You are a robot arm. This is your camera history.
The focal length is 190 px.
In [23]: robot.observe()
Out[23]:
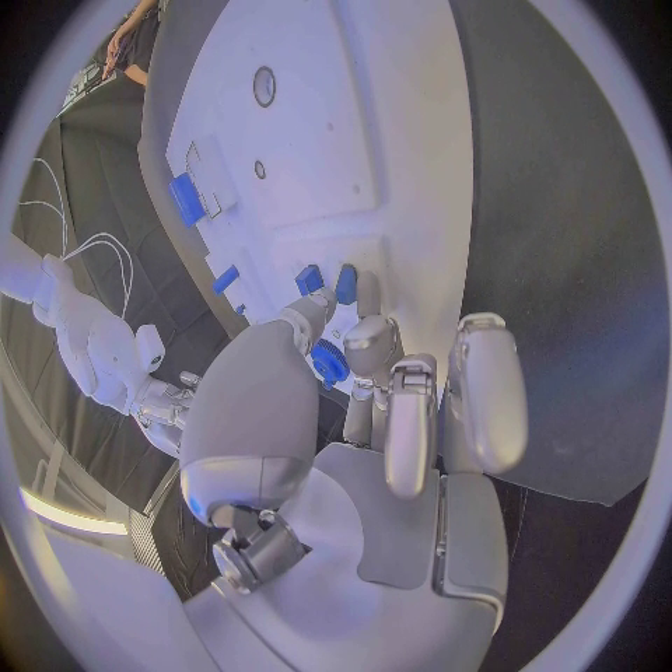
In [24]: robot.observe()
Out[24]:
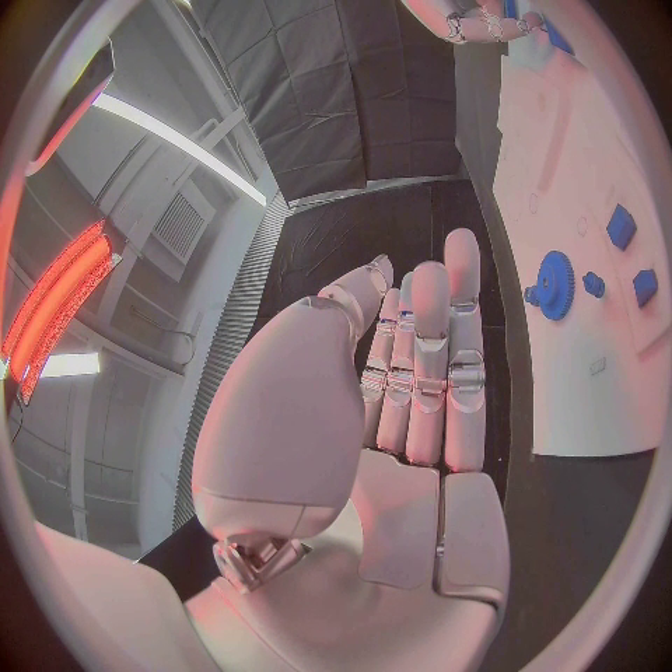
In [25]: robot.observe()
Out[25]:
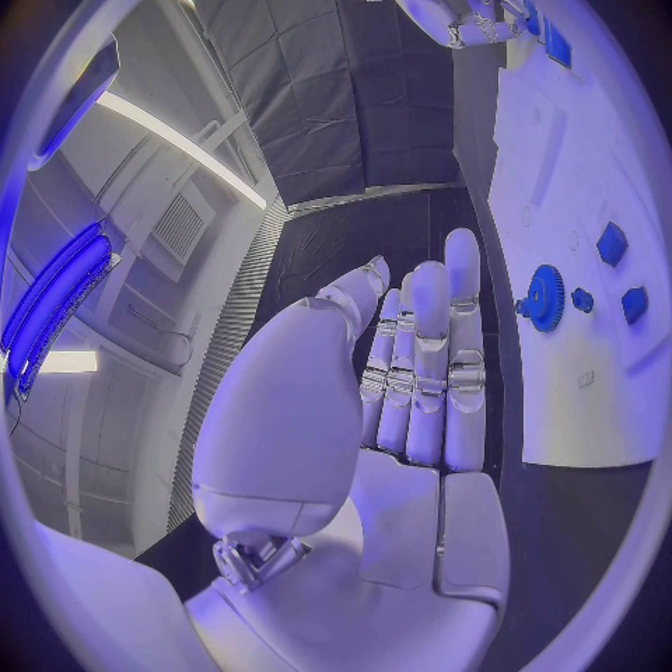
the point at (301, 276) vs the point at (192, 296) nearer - The point at (301, 276)
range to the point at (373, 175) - 114.3 cm
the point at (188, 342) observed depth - 133.3 cm
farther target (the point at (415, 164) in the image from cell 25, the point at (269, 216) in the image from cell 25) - The point at (269, 216) in the image from cell 25
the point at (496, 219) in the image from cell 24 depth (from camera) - 28.2 cm
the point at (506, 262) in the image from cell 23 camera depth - 8.1 cm
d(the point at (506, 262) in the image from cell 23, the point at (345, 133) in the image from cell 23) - 10.5 cm
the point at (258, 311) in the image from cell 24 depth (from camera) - 108.5 cm
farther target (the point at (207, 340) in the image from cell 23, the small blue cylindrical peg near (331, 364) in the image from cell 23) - The point at (207, 340) in the image from cell 23
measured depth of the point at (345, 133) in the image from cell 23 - 7.6 cm
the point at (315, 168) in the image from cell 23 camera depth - 9.7 cm
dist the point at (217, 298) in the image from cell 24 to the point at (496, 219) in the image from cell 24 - 174.2 cm
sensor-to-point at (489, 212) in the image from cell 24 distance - 31.2 cm
